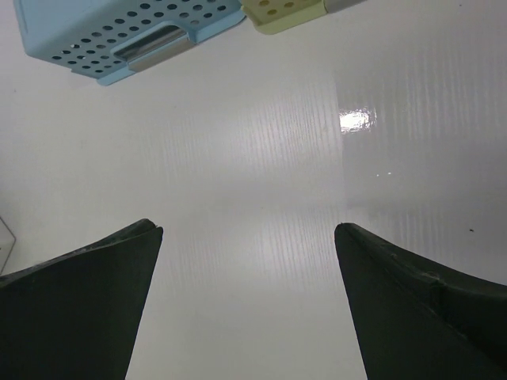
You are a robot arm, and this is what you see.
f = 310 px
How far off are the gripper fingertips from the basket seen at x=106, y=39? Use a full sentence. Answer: The gap between the jaw tips and the basket seen at x=106, y=39 is about 0.240m.
